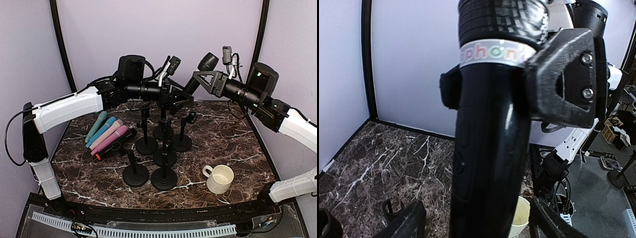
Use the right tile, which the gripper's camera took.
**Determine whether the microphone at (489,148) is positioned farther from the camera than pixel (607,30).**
No.

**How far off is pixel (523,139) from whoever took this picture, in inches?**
Looks like 2.6 in.

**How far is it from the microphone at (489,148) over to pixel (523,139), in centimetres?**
Somewhere around 1.4 cm.

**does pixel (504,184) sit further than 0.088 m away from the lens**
No.

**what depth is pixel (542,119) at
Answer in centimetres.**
Around 6.2 cm.

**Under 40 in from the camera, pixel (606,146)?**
No.

